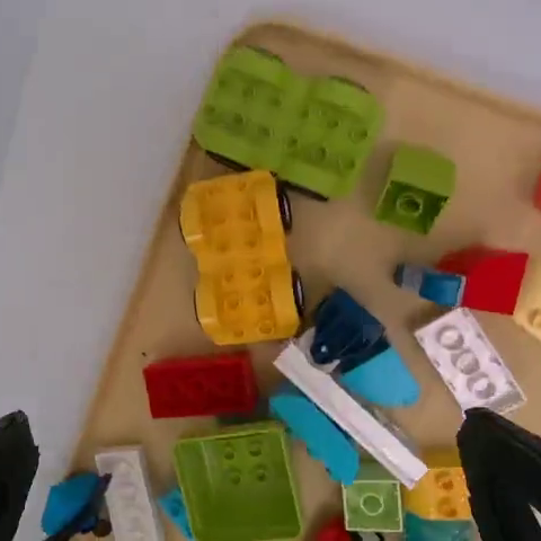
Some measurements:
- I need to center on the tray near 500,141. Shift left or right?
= right
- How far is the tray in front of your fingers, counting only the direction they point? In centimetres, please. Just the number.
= 17.5
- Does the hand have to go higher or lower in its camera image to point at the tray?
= up
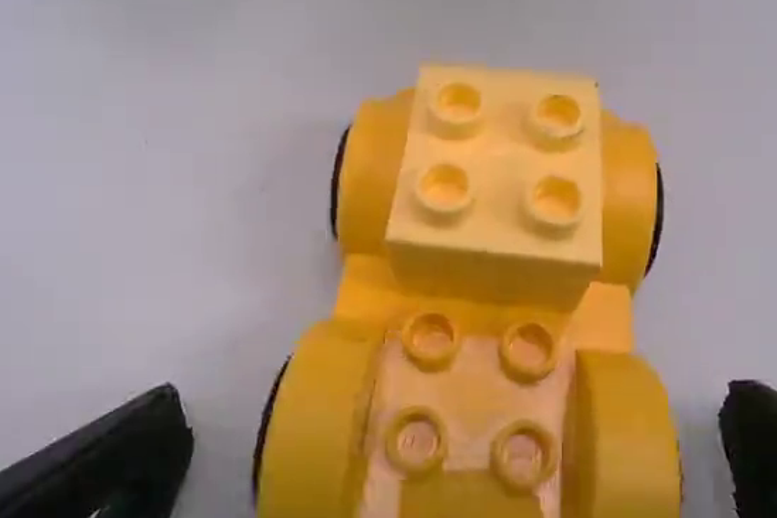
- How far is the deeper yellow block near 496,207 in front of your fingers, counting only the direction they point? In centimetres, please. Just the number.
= 0.5
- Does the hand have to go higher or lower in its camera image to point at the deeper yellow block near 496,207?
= up
